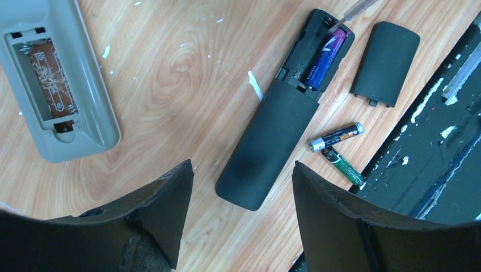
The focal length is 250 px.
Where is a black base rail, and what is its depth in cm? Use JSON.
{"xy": [431, 170], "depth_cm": 21.2}
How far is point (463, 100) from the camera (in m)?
0.204
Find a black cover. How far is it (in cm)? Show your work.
Position in the image: (385, 63)
Edge pixels: (369, 104), (399, 26)
Size in the image = sqrt((399 - 369)^2 + (104 - 26)^2) = 84 px
True size: about 6.0 cm
Distance from the camera = focal length * true size / size in the image = 250 * 6.0 / 84 = 17.9 cm
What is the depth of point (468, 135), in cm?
21.0
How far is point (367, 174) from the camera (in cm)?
20.6
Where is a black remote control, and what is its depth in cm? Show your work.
Position in the image: (266, 142)
Edge pixels: (234, 204), (336, 19)
Size in the image = sqrt((336 - 234)^2 + (204 - 19)^2) = 211 px
True size: about 14.8 cm
Distance from the camera = focal length * true size / size in the image = 250 * 14.8 / 211 = 17.5 cm
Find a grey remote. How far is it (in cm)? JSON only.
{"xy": [57, 85], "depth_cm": 15.3}
